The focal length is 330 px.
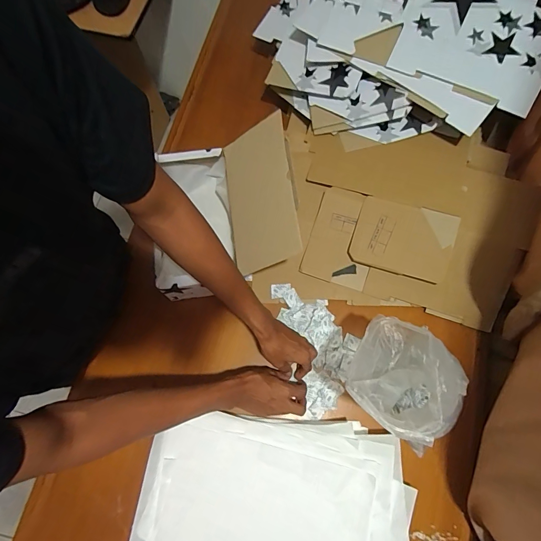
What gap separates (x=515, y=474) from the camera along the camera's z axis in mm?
448

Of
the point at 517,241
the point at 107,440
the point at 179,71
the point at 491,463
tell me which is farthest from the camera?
the point at 179,71

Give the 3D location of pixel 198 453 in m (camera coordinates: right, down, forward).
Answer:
(-0.127, 0.323, 0.585)

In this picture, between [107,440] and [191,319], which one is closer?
[107,440]

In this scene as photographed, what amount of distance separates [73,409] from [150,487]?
0.26 meters

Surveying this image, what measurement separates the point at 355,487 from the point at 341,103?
726 mm

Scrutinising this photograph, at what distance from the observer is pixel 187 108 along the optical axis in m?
0.84

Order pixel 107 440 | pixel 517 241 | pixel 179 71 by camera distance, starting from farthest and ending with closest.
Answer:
pixel 179 71, pixel 517 241, pixel 107 440

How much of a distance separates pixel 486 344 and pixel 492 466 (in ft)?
0.82

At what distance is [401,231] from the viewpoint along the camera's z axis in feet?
2.13

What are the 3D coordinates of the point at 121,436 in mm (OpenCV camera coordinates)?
(-187, 207, 415)

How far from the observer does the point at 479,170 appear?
2.185 feet

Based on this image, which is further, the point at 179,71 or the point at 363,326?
the point at 179,71

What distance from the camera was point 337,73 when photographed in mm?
678

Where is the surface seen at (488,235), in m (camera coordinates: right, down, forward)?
(0.418, -0.067, 0.636)

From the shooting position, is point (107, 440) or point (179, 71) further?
point (179, 71)

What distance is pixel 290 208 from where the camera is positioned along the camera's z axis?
548mm

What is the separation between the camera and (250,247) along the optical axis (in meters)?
0.59

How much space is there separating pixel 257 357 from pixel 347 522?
31.4 cm

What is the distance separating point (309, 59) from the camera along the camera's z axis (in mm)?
687

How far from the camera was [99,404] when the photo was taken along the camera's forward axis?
0.42 m

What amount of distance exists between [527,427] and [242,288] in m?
0.45

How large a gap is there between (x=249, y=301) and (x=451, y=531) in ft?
1.76
